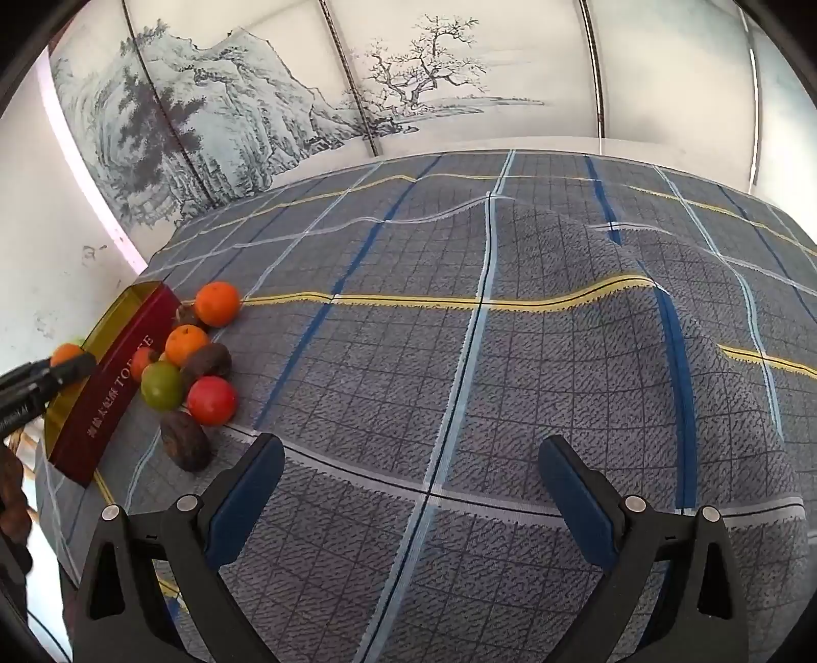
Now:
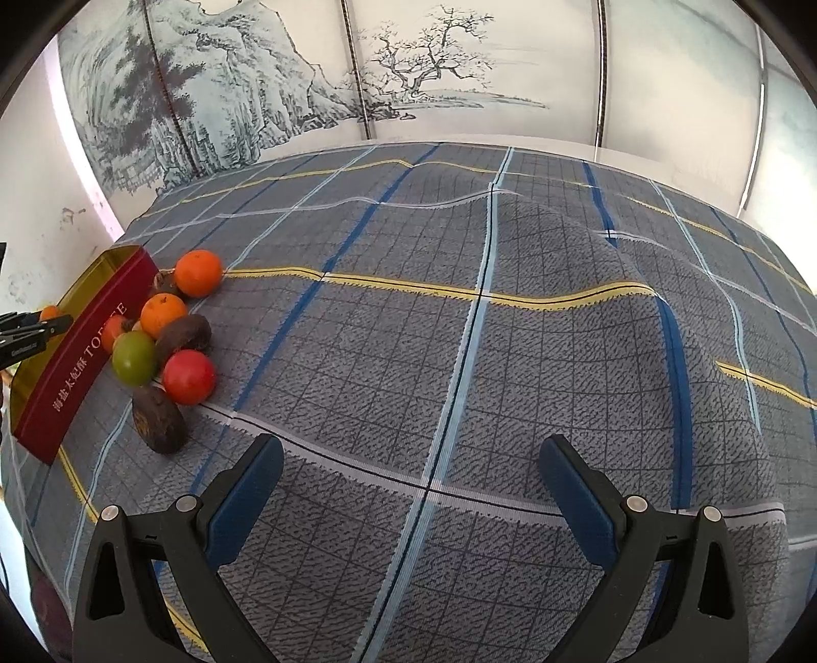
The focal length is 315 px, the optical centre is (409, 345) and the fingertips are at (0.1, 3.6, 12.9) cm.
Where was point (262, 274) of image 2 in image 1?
[277, 301]
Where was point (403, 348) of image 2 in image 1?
[407, 361]
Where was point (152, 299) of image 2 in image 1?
[175, 330]
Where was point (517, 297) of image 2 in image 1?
[517, 301]
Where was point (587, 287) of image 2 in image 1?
[585, 285]
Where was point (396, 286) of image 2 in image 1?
[400, 302]
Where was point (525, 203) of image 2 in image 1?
[522, 205]
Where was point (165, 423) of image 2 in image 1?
[191, 443]
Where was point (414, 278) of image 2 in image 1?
[418, 292]
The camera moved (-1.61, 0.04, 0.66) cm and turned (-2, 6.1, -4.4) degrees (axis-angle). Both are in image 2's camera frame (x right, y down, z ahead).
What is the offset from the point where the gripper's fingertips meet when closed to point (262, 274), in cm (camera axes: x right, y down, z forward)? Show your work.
Same point in image 1: (277, 301)
Lens distortion: too large to triangulate
Depth ≈ 21.7 cm
Right of the camera ≈ -11.2 cm
Down from the camera ≈ -5.4 cm
From the fingertips = (right, down, depth) − fingertips = (-11.2, -5.4, 21.7) − (0.1, 3.6, 12.9) = (-11.3, -9.0, 8.8) cm
Would closing now pinch that exact spot? no
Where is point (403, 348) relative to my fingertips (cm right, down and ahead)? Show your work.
Same point in image 1: (407, 361)
Lens distortion: small
Corrected for the turn = (407, 361) rotated by (2, -6.1, 4.4) degrees = (373, 349)
Parallax in x = 373 − 403 = -30 px
Pixels from centre = 373 − 409 = -36 px
Depth = (focal length × move right − pixels from centre × move ahead) / parallax = (315 × (-1.61) − (-36) × 0.66) / (-30) = (-507.15 − (-23.76)) / (-30) = -483.39 / (-30) = 16.1 cm
Right of the camera = (x − centre x) × depth / focal length = (403 − 409) × 16.1 / 315 = -0.3 cm
Down from the camera = (y − centre y) × depth / focal length = (348 − 345) × 16.1 / 315 = 0.2 cm
From the fingertips = (right, down, depth) − fingertips = (-0.3, 0.2, 16.1) − (0.1, 3.6, 12.9) = (-0.4, -3.4, 3.2) cm
Would closing now pinch that exact spot? no
